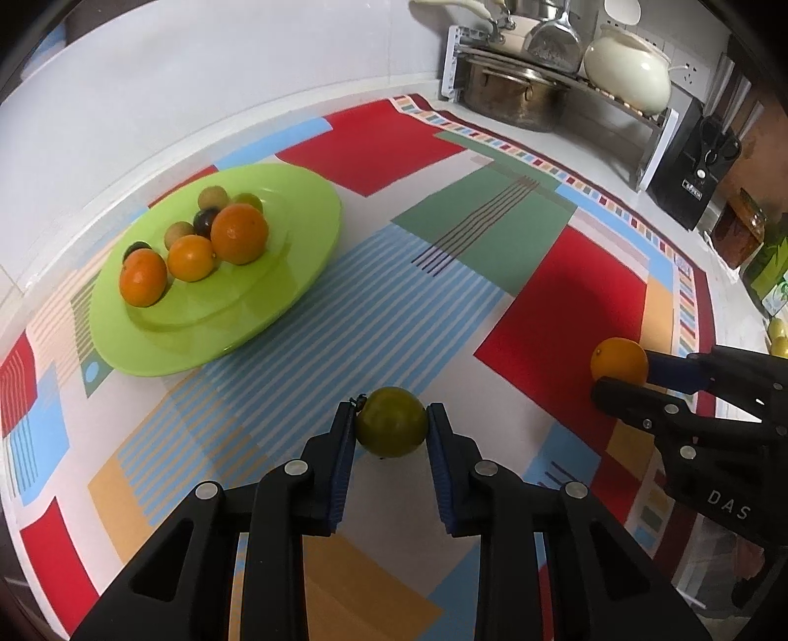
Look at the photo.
In reality, the green fruit at (392, 419) is 25 mm wide.
Looking through the camera, the green plate at (201, 321) is about 158 mm away.
In the real scene, the green plate at (201, 321) and the green fruit at (392, 419) are separated by 133 mm, point to point.
Seen from the camera, the green fruit at (392, 419) lies at a depth of 103 mm.
